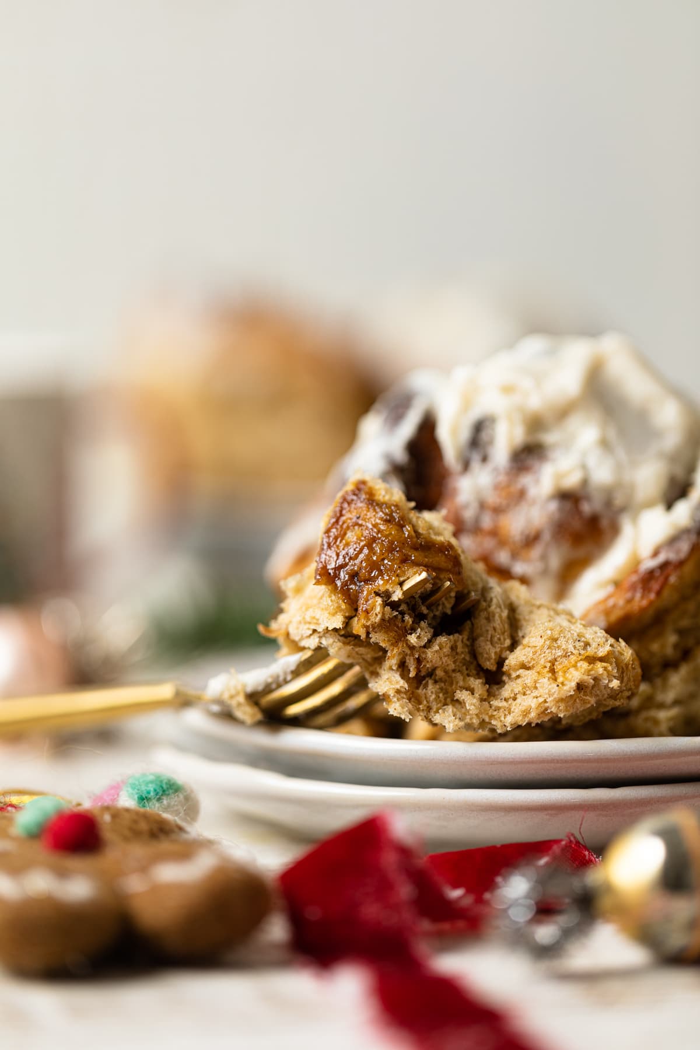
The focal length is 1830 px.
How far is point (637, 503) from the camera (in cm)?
49.2
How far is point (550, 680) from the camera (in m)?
0.43
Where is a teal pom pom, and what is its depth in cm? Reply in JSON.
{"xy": [160, 795], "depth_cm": 43.6}
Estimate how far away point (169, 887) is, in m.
0.35
